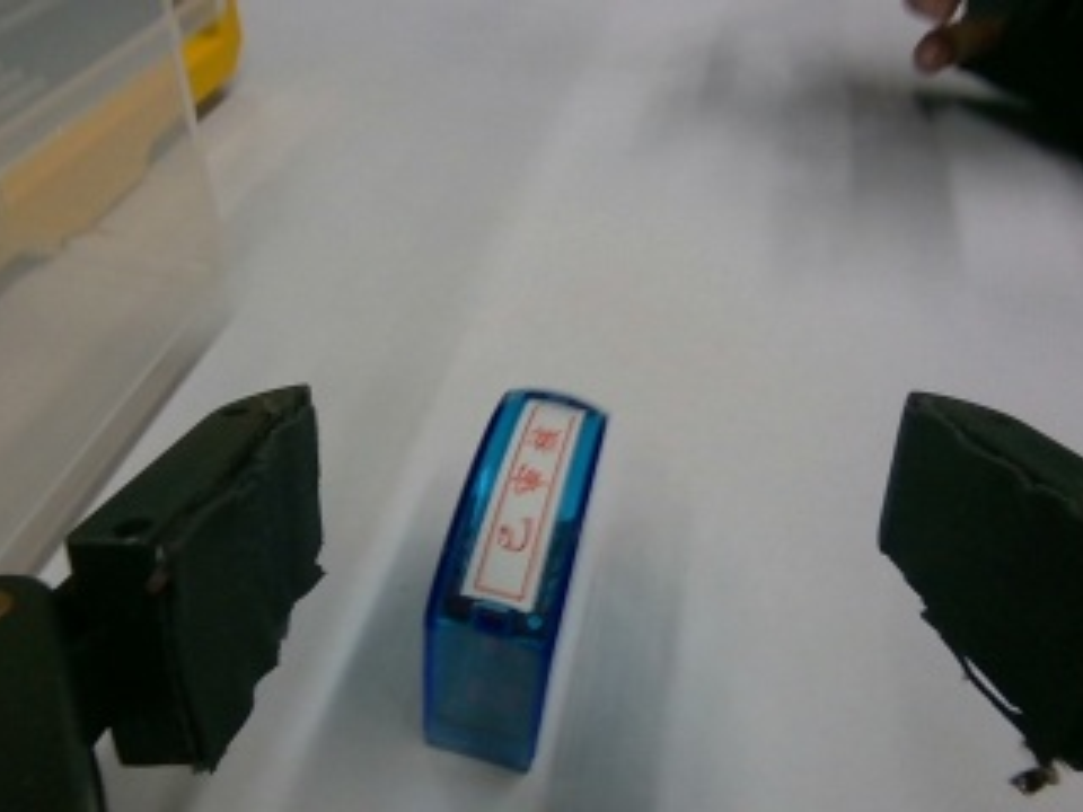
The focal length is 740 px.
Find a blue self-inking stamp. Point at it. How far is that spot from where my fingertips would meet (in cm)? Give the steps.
Where the fingertips would meet: pixel (597, 455), depth ≈ 11.4 cm
Blue self-inking stamp: pixel (512, 543), depth ≈ 10.7 cm
Forward = object depth - fingertip depth = 10.7 - 11.4 = -0.7 cm
Right of the fingertips ≈ -1.3 cm
Down from the fingertips ≈ 1.2 cm
Straight-line distance = √(forward² + right² + down²) = √((-0.7)² + (-1.3)² + 1.2²) = 1.9 cm
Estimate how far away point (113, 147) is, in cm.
14.0
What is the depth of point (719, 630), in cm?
16.3
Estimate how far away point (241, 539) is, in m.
0.079
